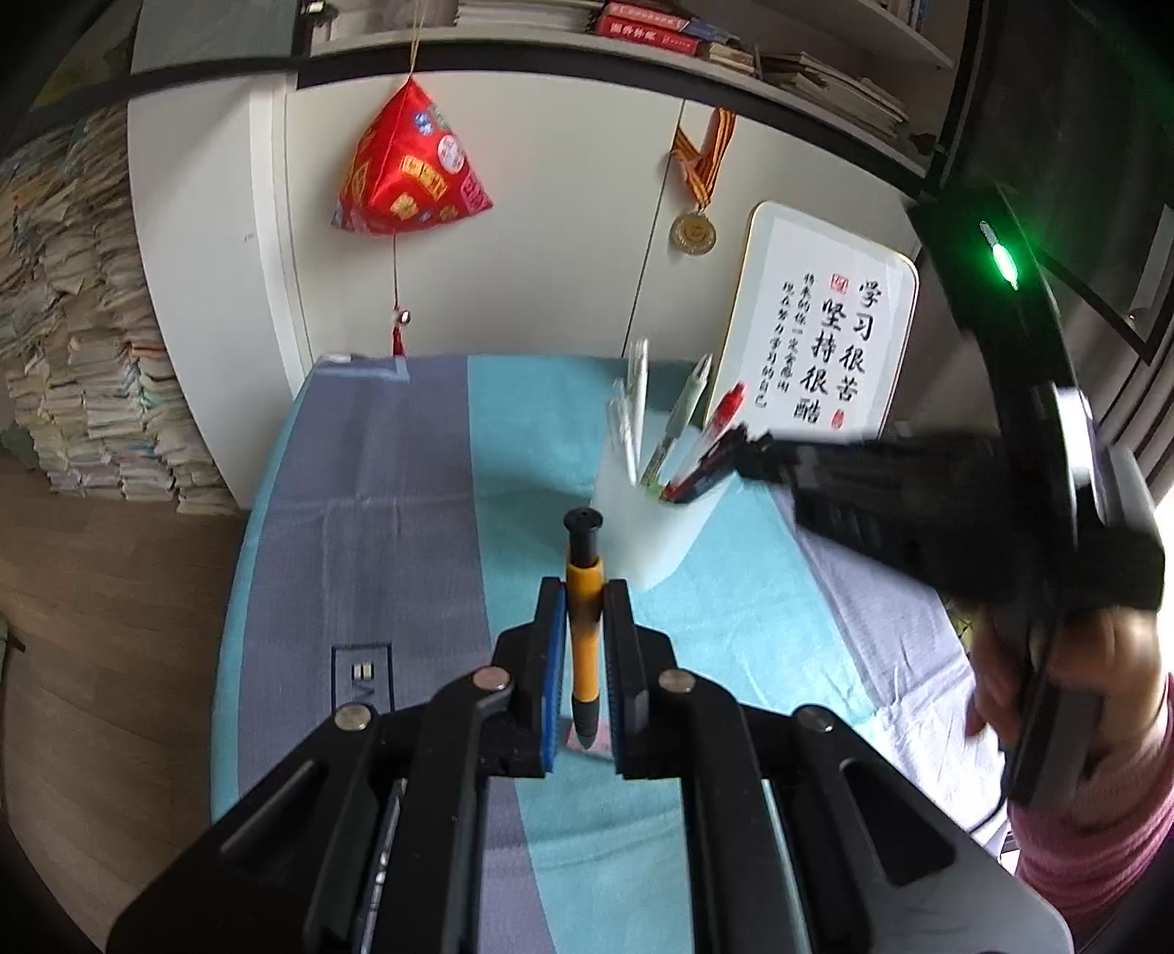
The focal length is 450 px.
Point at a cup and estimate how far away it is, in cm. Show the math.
Pixel: (646, 534)
Edge pixels: (590, 505), (696, 539)
Size in pixels = sqrt((696 - 590)^2 + (539 - 505)^2) = 111 px
Physical size: about 6.9 cm
Depth = focal length * physical size / size in pixels = 450 * 6.9 / 111 = 28.0 cm
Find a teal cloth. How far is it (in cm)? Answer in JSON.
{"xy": [743, 610], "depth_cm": 29.9}
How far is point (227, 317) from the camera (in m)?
0.458
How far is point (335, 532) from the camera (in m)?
0.281
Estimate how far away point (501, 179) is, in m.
0.479
